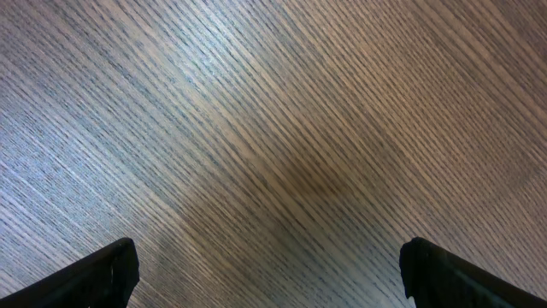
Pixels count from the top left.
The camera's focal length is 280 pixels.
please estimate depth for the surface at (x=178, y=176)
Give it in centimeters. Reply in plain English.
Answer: The camera sees the surface at (x=178, y=176) at a depth of 12.0 cm.
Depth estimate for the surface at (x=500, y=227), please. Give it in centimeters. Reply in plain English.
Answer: Measured from the camera, the surface at (x=500, y=227) is 12.8 cm away.
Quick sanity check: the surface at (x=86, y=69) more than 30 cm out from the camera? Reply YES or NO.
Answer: NO
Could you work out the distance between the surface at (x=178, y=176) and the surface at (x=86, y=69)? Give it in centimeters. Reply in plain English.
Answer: Taking depth into account, the surface at (x=178, y=176) and the surface at (x=86, y=69) are 5.8 cm apart.
